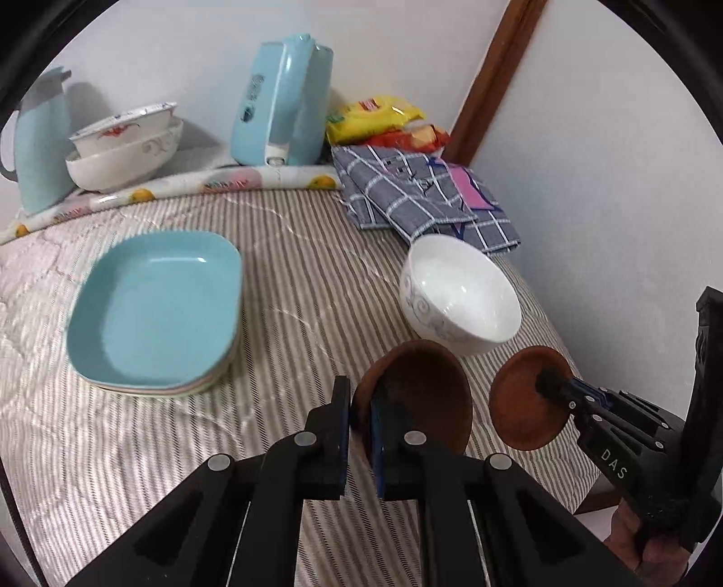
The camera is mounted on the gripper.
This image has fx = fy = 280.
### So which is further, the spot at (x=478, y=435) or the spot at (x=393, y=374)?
the spot at (x=478, y=435)

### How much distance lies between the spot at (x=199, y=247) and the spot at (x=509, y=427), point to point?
27.3 cm

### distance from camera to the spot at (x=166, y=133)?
23.2 cm

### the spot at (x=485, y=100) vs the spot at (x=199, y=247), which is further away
the spot at (x=485, y=100)

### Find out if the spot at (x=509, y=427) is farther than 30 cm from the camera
no

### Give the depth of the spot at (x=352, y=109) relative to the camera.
38.8 cm

